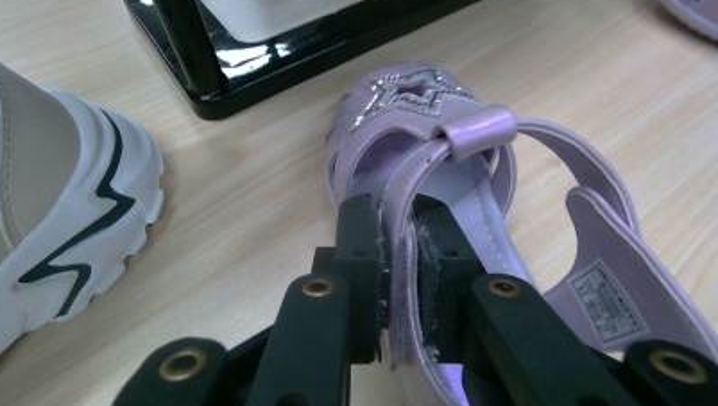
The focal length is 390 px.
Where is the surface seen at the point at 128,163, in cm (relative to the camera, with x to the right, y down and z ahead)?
(-8.9, -1.5, 14.7)

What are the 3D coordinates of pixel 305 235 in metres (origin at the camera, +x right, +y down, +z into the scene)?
(-0.023, 0.014, 0.165)

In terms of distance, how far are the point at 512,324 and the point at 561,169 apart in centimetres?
14.5

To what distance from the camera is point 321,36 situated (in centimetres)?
21.3

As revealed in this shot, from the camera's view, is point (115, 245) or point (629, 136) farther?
point (629, 136)

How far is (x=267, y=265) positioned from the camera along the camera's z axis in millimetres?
157

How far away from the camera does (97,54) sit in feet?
0.723

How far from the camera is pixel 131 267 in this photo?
155 millimetres

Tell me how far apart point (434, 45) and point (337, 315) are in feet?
0.667

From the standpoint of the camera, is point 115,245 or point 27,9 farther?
point 27,9

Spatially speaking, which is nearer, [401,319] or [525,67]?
[401,319]

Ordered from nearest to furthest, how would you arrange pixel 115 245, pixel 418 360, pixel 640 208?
1. pixel 418 360
2. pixel 115 245
3. pixel 640 208

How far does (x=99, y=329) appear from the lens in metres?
0.142

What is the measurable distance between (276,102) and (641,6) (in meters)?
0.241

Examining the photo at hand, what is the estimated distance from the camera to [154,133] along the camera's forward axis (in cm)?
19.1

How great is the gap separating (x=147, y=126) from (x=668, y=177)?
0.828ft

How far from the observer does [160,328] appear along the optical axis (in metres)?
0.144

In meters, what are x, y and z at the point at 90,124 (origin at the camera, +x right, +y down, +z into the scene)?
(-0.098, -0.029, 0.139)

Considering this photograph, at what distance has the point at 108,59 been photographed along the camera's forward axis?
0.218m

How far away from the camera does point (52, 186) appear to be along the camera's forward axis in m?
0.122

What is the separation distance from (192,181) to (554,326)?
0.160 metres

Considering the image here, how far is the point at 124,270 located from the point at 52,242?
0.031 m

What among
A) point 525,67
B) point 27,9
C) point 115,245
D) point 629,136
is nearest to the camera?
point 115,245
